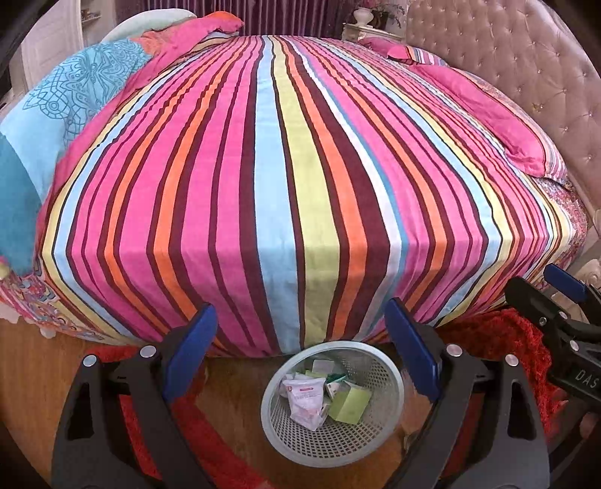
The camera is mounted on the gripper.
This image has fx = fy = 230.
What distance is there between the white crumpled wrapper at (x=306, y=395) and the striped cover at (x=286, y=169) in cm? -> 42.0 cm
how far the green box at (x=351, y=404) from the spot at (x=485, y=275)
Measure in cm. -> 34.7 cm
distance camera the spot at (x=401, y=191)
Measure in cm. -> 22.2 cm
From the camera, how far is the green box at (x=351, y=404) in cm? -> 37.9 cm
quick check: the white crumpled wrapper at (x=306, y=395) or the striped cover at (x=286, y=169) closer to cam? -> the striped cover
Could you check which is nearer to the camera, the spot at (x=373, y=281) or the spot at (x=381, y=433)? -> the spot at (x=373, y=281)
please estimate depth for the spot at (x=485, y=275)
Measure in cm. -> 25.4 cm
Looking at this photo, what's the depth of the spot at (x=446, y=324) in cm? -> 39.4 cm
